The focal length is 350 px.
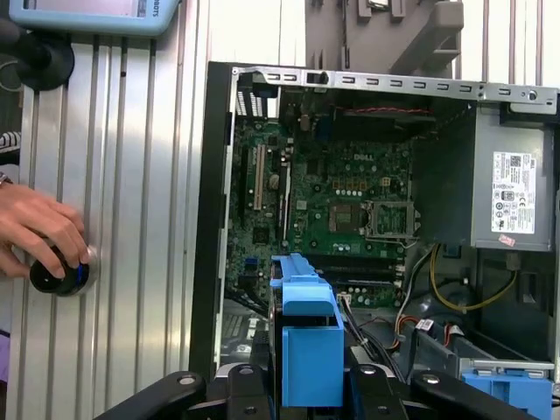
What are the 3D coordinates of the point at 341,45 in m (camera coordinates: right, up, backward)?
(0.090, 0.238, -0.487)

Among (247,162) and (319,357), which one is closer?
(319,357)

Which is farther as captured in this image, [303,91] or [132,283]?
[132,283]

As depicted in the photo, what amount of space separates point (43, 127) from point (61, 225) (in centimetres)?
16.3

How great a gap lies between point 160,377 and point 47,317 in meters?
0.177

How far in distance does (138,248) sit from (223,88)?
0.900 feet

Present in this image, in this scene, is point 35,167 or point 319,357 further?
point 35,167

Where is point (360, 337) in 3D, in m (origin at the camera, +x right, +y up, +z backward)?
(0.097, -0.145, -0.408)

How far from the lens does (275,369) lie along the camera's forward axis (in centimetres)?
12.1

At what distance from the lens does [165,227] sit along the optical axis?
0.484 metres

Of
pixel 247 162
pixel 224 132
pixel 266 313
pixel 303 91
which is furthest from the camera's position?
pixel 247 162

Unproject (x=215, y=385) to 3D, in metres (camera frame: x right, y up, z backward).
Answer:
(-0.020, -0.056, -0.112)

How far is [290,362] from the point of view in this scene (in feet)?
0.380

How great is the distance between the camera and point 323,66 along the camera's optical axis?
1.539 ft

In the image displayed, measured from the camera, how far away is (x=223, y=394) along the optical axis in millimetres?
108

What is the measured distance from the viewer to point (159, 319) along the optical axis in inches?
18.89

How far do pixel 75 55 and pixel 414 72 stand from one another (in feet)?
1.580

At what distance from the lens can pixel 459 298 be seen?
0.476 meters

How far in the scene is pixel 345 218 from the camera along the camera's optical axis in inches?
18.45

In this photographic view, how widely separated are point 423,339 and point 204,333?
0.248 metres

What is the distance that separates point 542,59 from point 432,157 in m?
0.265

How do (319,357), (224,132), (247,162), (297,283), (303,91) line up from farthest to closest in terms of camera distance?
1. (247,162)
2. (303,91)
3. (224,132)
4. (297,283)
5. (319,357)

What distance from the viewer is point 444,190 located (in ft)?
1.271
